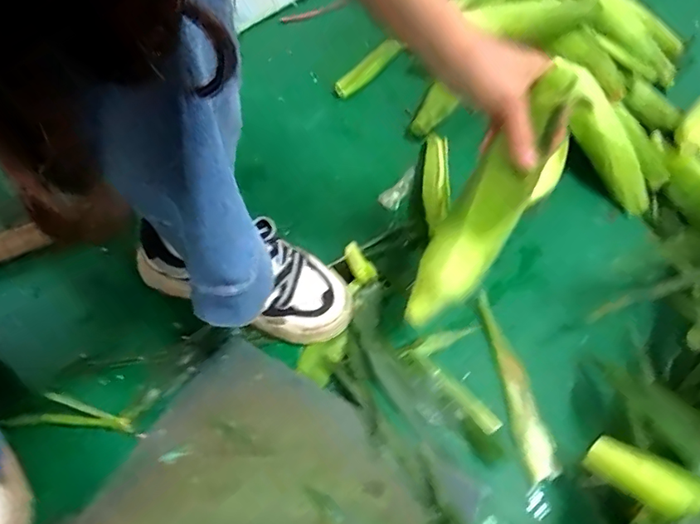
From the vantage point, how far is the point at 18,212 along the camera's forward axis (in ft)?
2.038

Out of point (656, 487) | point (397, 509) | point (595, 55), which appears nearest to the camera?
point (656, 487)

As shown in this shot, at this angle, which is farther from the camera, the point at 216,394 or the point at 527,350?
the point at 527,350

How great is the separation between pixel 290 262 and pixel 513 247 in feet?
1.077

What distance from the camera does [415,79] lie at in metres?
0.780

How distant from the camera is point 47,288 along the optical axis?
0.612 m

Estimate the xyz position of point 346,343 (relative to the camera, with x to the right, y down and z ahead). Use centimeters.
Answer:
(-0.4, 9.1, 57.4)

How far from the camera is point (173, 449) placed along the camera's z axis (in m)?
0.493

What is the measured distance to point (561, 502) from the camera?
518mm

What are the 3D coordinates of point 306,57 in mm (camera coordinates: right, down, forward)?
(-69, -323, 812)

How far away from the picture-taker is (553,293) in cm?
65.1

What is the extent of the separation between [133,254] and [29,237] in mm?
122

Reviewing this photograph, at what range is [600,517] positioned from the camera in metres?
0.494

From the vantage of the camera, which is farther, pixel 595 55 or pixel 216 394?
pixel 595 55

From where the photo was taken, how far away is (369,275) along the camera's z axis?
1.956ft

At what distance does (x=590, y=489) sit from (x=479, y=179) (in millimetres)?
329

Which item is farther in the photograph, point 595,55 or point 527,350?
point 595,55

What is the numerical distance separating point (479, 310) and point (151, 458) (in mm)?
383

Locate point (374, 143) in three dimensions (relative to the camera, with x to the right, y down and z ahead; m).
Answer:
(0.036, -0.174, 0.757)

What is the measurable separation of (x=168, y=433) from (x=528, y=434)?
0.367 m

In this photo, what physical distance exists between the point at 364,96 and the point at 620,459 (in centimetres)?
58.4

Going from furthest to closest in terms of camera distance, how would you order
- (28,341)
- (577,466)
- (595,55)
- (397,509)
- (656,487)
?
1. (595,55)
2. (28,341)
3. (577,466)
4. (397,509)
5. (656,487)

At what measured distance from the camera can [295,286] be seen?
0.555 metres
